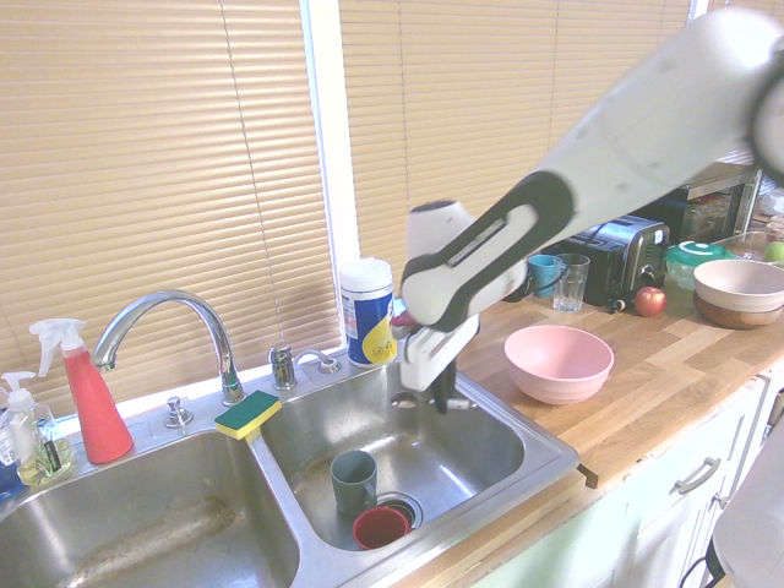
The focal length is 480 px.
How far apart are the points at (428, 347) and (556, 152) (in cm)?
34.4
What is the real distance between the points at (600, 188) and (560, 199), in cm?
3.7
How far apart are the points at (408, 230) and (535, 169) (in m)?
0.245
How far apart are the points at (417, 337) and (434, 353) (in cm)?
4.7
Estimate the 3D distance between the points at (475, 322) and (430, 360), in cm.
15.1
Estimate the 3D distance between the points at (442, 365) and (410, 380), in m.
0.074
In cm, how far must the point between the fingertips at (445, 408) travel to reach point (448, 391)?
4.2
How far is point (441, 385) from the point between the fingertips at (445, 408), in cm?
6.7
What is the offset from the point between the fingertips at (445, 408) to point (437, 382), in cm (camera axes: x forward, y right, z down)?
-4.3, -1.7, -5.2
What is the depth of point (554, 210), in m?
0.465
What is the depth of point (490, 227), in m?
0.508
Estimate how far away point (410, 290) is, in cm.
59.8
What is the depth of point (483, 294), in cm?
60.6
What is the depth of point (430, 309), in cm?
58.4
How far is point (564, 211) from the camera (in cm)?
46.7
